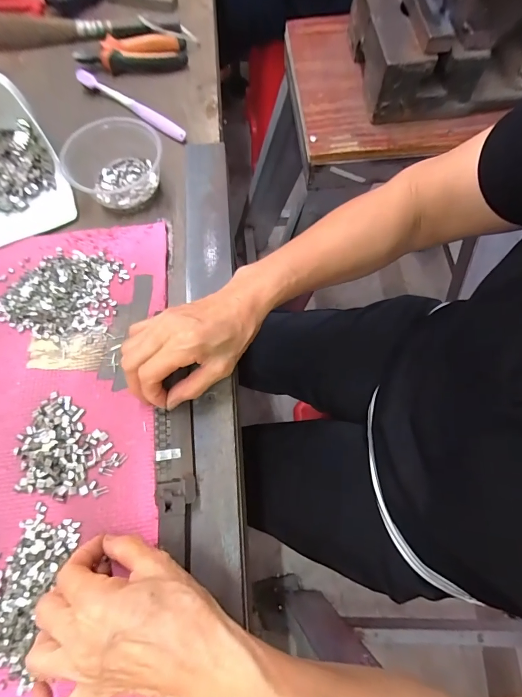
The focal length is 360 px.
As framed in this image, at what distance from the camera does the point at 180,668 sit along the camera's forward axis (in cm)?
21.1

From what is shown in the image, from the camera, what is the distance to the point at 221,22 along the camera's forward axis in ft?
3.270

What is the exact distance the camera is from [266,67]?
106.3 centimetres

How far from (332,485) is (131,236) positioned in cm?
41.7

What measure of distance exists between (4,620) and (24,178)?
0.439 m

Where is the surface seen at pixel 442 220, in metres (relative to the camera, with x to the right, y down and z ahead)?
(0.166, -0.117, 0.330)

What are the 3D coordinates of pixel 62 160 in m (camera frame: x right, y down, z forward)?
(-0.219, -0.207, 0.398)

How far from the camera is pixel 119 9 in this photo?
570 millimetres

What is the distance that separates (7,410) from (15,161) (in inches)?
11.60

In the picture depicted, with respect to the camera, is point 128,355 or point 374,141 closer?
point 128,355

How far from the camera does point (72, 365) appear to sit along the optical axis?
0.350m

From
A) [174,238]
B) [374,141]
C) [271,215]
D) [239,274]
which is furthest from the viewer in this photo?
[271,215]

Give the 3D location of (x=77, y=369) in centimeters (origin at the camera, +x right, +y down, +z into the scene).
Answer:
(-17.7, 2.0, 34.8)

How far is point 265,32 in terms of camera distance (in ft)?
3.480

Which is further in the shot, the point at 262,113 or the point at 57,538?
the point at 262,113

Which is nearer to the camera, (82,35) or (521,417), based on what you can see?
(521,417)

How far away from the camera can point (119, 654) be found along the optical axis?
21.0 centimetres

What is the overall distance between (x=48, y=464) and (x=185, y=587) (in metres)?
0.162

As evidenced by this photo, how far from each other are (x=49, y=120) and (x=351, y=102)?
1.388 feet

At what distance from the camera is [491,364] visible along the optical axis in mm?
257

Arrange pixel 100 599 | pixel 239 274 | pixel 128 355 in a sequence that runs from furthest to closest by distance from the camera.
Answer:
pixel 239 274
pixel 128 355
pixel 100 599

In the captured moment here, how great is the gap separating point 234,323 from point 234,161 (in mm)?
1231

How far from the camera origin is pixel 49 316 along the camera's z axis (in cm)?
36.0
